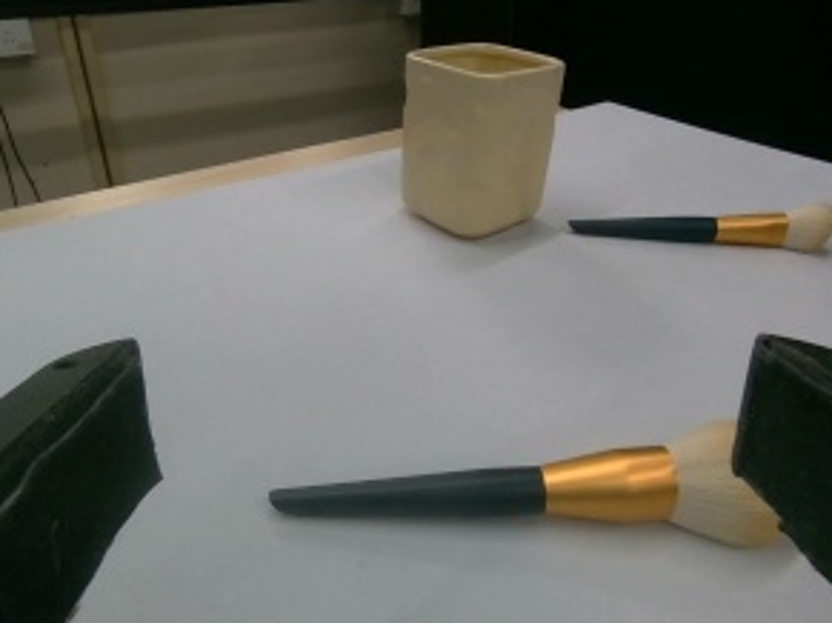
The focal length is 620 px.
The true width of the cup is 0.10 m.
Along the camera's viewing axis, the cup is 0.37 m out.
